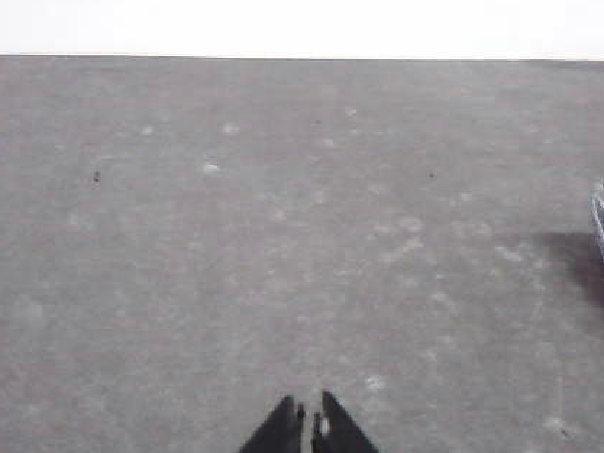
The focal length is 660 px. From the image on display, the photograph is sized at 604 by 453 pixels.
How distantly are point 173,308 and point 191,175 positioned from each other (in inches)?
6.09

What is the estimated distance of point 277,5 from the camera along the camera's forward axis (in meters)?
0.683

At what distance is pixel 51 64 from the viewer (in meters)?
0.660

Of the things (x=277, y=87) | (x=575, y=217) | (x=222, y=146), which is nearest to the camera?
(x=575, y=217)

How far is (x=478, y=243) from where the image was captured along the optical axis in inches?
15.92

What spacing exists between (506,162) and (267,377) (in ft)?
0.990

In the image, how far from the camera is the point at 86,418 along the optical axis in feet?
0.877

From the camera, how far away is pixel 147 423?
0.266 m

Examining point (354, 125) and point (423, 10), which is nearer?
point (354, 125)

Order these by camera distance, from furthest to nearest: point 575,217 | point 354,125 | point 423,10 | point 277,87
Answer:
point 423,10 > point 277,87 > point 354,125 > point 575,217

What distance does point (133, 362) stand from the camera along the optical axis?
29.8 centimetres

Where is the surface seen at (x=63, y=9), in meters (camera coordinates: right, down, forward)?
(-0.234, -0.213, 0.661)

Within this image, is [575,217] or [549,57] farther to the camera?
[549,57]

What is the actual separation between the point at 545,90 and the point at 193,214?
16.45 inches

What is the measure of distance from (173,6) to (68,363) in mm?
471

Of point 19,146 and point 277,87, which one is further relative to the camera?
point 277,87

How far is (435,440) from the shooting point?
0.871 feet

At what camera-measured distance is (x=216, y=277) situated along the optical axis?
14.14 inches

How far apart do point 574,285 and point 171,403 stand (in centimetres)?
23.1

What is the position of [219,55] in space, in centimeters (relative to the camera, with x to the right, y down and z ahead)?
(-8.7, -17.9, 70.3)

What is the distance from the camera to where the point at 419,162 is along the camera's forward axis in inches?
19.83

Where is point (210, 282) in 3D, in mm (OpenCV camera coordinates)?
(-49, 31, 355)

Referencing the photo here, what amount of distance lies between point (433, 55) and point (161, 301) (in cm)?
50.1
